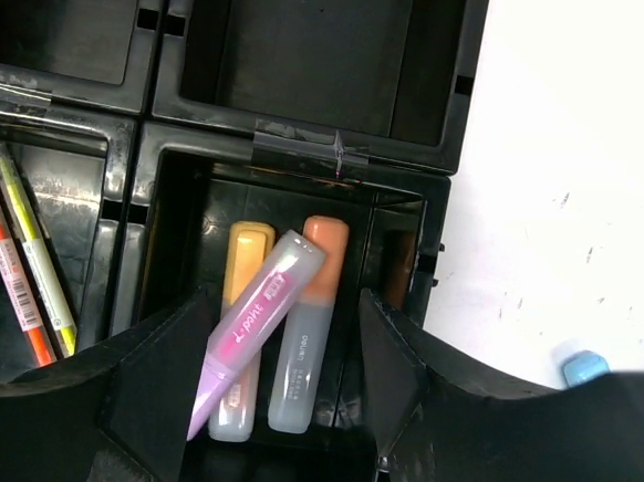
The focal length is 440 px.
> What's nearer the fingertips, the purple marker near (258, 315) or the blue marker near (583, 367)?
purple marker
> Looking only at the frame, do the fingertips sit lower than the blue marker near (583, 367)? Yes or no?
no
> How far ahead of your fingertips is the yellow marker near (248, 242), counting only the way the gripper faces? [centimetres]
5.8
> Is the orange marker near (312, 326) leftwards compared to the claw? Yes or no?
no
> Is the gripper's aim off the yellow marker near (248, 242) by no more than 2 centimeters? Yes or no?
no
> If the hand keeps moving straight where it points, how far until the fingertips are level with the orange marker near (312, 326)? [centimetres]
3.2
